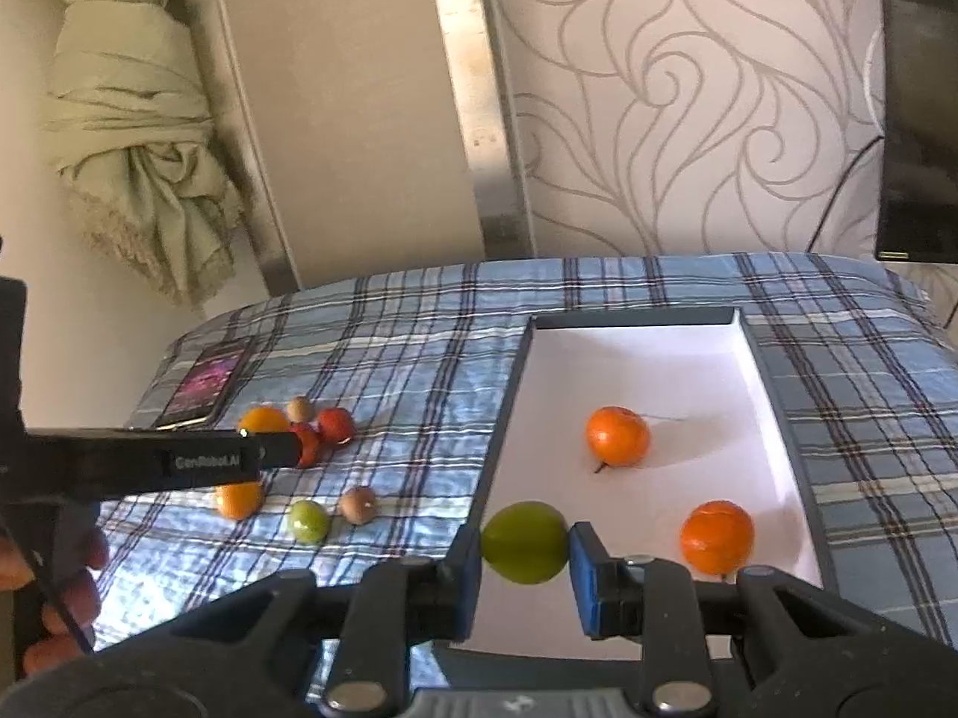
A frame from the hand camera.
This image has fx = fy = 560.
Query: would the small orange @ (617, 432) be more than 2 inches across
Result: no
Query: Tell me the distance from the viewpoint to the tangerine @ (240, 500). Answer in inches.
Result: 13.8 inches
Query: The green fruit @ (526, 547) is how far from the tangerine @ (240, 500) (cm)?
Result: 28.9 centimetres
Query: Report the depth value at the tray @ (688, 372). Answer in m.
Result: 0.413 metres
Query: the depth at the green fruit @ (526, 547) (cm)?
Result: 14.3 centimetres
